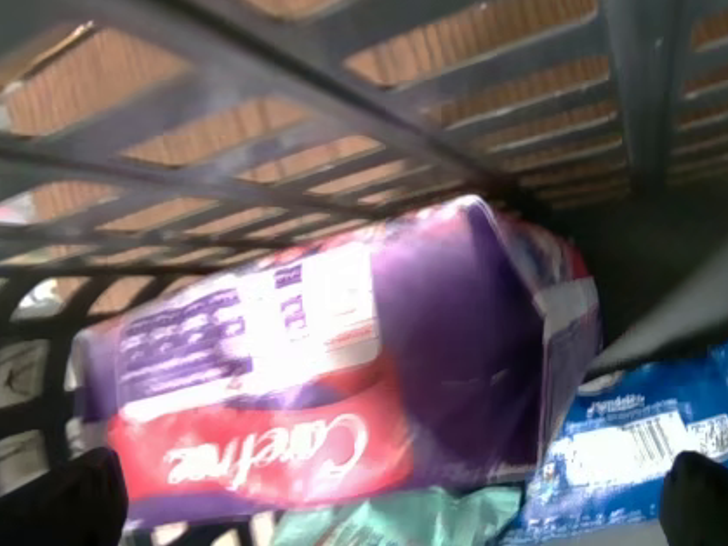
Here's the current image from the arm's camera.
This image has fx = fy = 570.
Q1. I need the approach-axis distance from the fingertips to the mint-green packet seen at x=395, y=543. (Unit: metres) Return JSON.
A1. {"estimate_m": 0.060}

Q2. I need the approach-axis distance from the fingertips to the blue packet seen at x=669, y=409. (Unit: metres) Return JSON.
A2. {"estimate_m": 0.074}

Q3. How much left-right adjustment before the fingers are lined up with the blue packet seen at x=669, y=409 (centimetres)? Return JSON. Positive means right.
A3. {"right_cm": 9.1}

